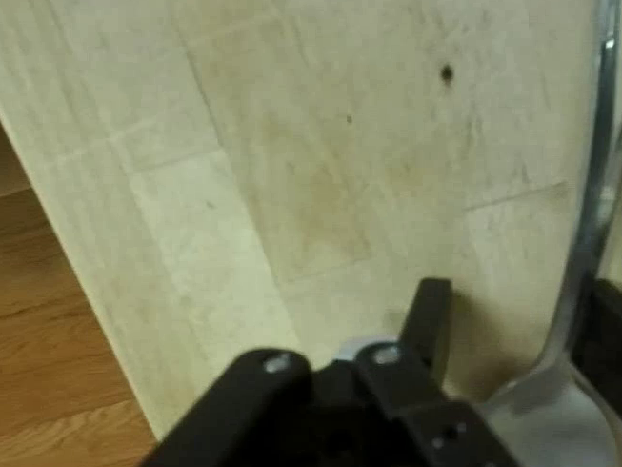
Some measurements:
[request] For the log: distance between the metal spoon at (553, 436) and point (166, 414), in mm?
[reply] 98 millimetres
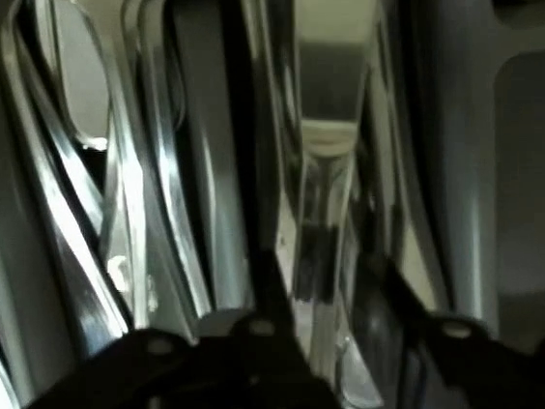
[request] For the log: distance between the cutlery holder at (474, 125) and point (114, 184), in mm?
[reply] 93 millimetres
